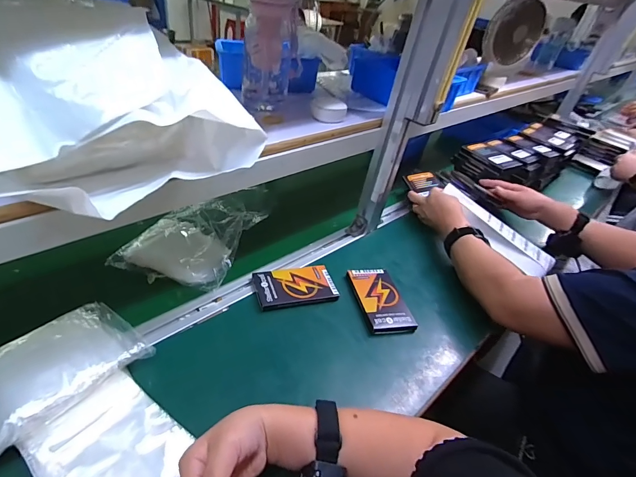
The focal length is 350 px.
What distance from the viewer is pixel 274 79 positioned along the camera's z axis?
1.923 ft

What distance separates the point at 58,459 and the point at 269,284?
1.124 feet

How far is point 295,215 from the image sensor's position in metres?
0.99

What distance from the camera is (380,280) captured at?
2.093 feet

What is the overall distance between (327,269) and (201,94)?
390 millimetres

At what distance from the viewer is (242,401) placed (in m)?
0.42

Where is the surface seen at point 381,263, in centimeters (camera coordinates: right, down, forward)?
(12.3, 5.0, 70.2)

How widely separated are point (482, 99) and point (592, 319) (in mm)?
626

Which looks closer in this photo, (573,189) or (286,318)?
(286,318)

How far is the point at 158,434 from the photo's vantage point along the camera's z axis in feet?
1.19

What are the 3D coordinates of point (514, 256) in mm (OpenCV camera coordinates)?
(409, 39, 770)

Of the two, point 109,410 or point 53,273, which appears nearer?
point 109,410

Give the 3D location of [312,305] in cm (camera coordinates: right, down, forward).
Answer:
(-1.0, 11.0, 57.4)

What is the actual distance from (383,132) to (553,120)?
795 millimetres

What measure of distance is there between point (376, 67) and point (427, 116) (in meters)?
0.25

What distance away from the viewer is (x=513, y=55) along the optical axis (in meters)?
0.97

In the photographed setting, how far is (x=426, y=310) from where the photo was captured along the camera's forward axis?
0.62 meters

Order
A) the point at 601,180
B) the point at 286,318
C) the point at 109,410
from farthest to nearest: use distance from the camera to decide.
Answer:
1. the point at 601,180
2. the point at 286,318
3. the point at 109,410

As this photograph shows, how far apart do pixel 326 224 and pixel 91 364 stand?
54.2 centimetres

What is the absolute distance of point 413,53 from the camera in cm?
58.4

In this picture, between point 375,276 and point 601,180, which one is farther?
point 601,180

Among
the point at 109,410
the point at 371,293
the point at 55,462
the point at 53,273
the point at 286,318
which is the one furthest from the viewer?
the point at 53,273

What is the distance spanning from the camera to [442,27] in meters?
0.55
